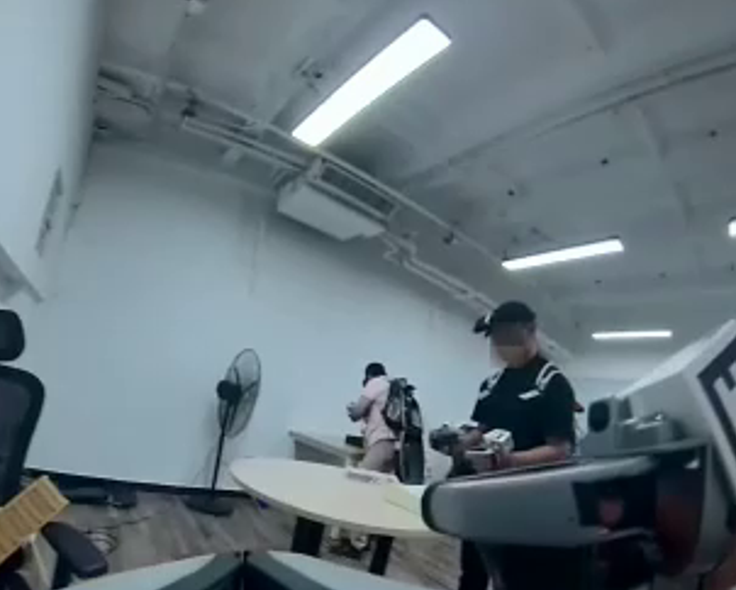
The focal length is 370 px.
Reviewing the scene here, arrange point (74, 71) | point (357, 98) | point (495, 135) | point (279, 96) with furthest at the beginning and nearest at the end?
point (495, 135)
point (279, 96)
point (357, 98)
point (74, 71)

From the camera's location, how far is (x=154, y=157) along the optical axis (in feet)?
10.03

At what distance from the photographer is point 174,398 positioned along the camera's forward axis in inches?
109.00

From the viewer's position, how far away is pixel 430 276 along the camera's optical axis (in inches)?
185.00

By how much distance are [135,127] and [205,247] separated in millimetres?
1271

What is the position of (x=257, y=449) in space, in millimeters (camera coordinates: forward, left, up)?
(3173, 1008, -1469)

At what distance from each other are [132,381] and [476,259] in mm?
4427

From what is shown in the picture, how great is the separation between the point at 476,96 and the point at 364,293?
2255 mm

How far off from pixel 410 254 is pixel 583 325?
13.518 ft

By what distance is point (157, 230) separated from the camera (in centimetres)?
295.6

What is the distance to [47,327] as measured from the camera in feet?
7.21

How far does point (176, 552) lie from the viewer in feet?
5.36

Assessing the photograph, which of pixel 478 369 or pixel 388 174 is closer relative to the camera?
pixel 388 174

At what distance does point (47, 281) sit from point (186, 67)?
6.437 feet

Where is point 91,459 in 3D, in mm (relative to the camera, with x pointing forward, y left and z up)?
(2208, 2203, -1303)

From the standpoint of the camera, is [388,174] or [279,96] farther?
[388,174]

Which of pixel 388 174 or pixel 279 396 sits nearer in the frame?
pixel 279 396

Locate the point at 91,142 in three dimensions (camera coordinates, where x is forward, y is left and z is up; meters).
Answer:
(2.666, 2.335, 1.516)

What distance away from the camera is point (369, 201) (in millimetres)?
3631

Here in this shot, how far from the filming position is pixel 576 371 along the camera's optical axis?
19.841 ft

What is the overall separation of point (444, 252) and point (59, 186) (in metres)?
4.12

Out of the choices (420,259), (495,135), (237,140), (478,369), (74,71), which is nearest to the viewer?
(74,71)

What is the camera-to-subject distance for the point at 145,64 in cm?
219.5
